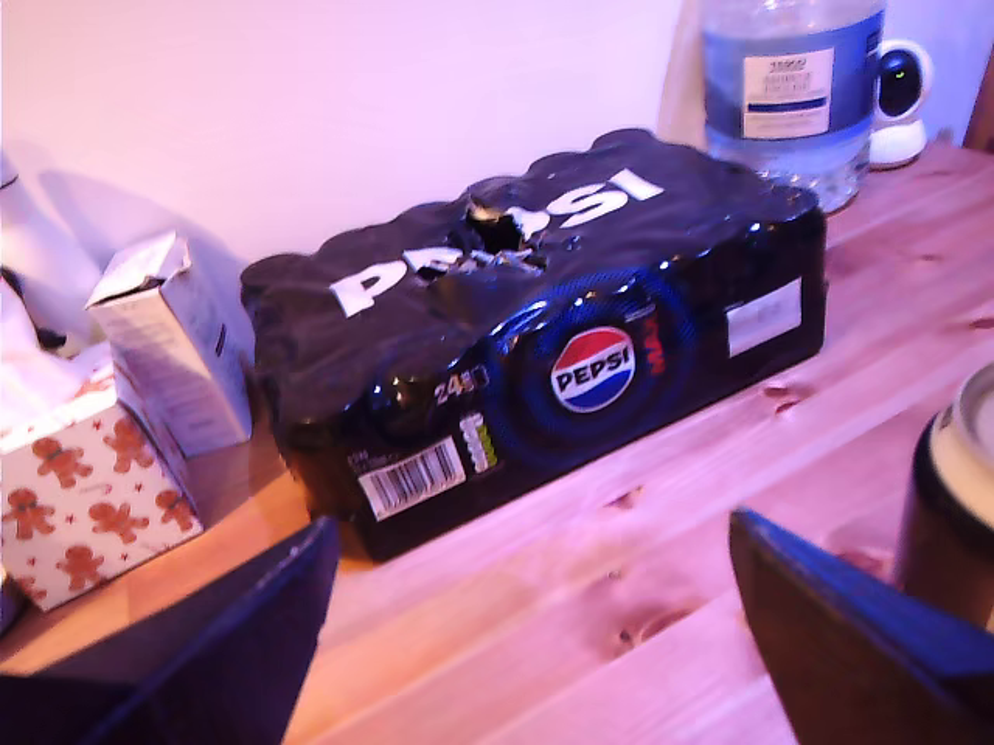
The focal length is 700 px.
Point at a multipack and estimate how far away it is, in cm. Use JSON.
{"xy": [544, 332], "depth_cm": 42.4}
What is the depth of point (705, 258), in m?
0.448
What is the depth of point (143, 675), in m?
0.079
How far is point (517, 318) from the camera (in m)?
0.423
